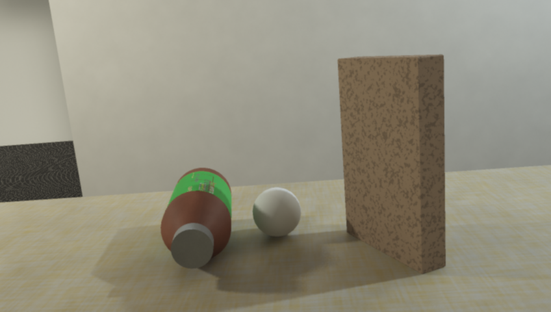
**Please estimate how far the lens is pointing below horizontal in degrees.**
12 deg

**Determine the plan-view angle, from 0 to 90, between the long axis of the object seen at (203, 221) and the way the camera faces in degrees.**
4 deg

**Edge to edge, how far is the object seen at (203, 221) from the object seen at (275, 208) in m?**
0.018 m

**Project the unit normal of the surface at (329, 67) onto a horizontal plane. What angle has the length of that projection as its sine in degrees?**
90 deg

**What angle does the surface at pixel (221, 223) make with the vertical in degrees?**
14 deg

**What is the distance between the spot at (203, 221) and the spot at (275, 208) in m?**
0.071 m

